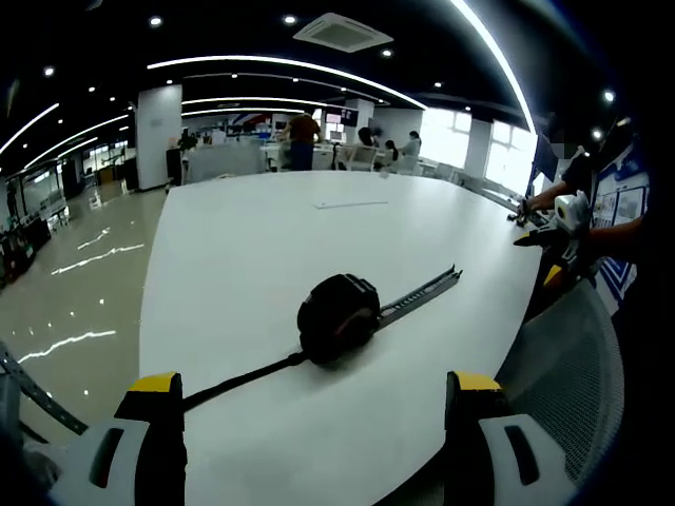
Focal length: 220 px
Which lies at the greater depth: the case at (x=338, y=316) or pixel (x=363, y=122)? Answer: Pixel (x=363, y=122)
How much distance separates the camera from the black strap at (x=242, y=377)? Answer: 197 mm
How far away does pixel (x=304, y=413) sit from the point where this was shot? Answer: 174 mm
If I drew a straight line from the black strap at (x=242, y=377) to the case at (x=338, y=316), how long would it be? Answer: 118 mm
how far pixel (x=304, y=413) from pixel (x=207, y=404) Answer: 95 mm
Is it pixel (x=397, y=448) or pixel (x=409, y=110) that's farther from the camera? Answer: Pixel (x=409, y=110)
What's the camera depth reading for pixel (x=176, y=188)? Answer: 836 mm
